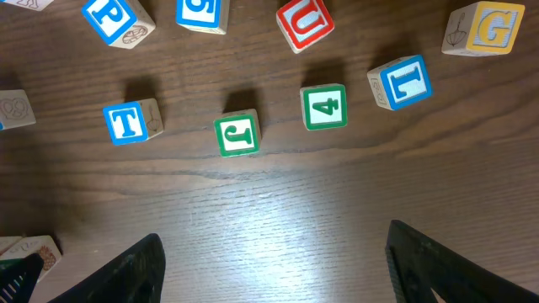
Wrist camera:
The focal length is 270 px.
Query: To wedge a folded napkin into the gap between the cube @ x=399, y=80 and the block @ x=483, y=24, which side of the cube @ x=399, y=80 should it go against, from the camera's view: left or right? Answer in JSON.
Result: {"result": "right"}
Query: Picture this frame reflected across its horizontal center line. On which side of the cube @ x=399, y=80, right or left, does the block @ x=483, y=24 land? Answer in JSON.
Result: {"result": "right"}
